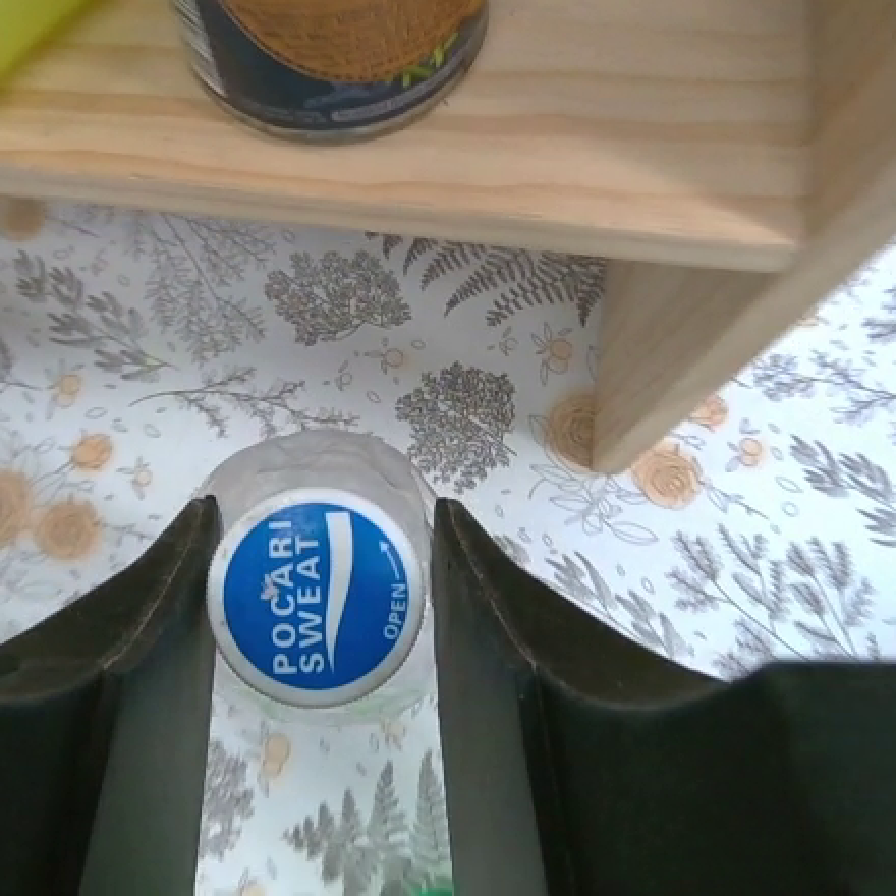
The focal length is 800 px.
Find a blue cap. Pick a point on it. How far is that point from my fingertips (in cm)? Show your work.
Where the fingertips would meet: pixel (331, 519), depth ~ 14.9 cm
Blue cap: pixel (318, 579), depth ~ 11.2 cm
Forward = object depth - fingertip depth = 11.2 - 14.9 = -3.7 cm
Right of the fingertips ~ -0.1 cm
Down from the fingertips ~ 0.4 cm
Straight-line distance = sqrt(forward**2 + right**2 + down**2) = sqrt((-3.7)**2 + (-0.1)**2 + 0.4**2) = 3.7 cm
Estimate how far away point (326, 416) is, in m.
0.39
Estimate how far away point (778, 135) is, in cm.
17.6
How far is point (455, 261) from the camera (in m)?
0.41
